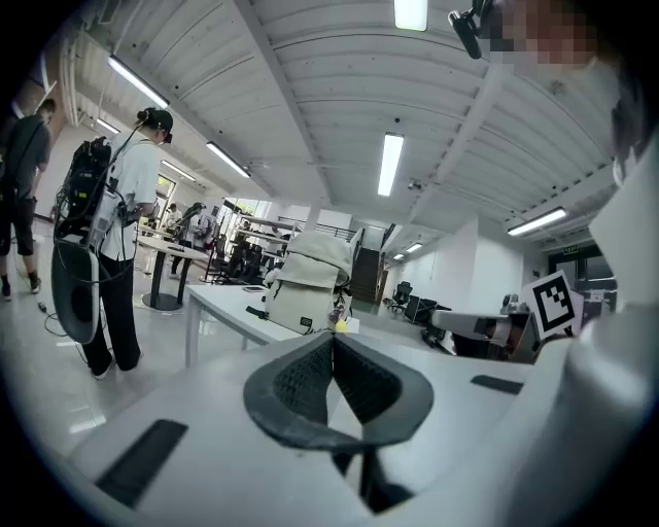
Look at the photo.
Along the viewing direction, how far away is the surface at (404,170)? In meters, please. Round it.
2.2
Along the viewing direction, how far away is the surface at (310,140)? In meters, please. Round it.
2.0
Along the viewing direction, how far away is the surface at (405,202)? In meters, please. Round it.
3.1
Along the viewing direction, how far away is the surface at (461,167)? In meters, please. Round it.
1.6
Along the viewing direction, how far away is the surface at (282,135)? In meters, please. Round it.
2.0
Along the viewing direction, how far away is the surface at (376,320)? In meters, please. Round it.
3.6
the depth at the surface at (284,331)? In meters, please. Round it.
0.5
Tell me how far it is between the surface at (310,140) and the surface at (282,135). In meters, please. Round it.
0.5
